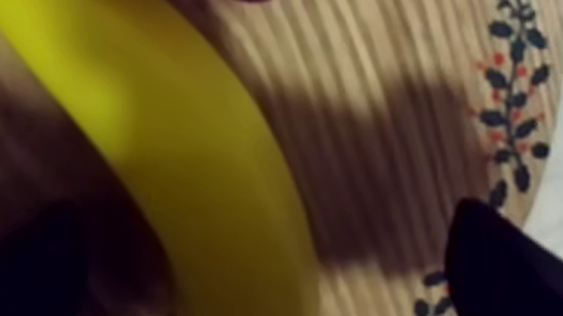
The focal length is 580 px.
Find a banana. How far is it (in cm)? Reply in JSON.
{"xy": [175, 133], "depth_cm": 9.8}
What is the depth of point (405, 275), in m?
0.15
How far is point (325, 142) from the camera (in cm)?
14.1
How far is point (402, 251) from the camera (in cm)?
15.1
